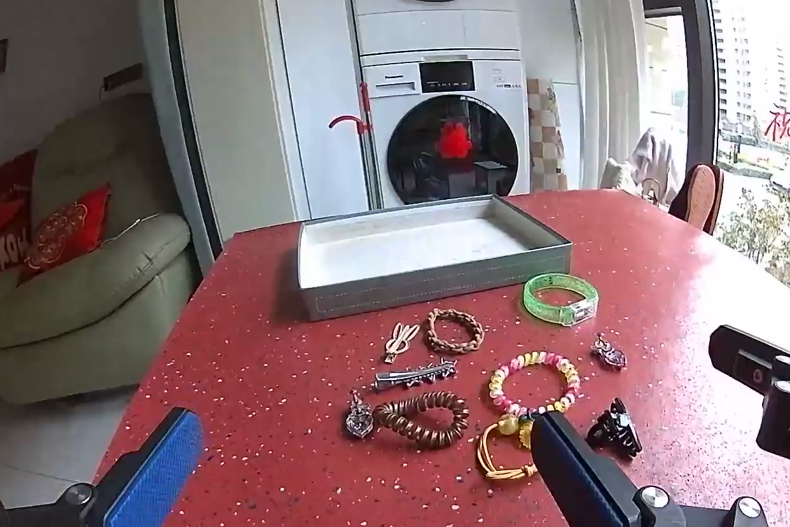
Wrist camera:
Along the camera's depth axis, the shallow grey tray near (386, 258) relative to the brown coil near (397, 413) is farther.
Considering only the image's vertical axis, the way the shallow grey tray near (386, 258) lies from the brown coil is up.
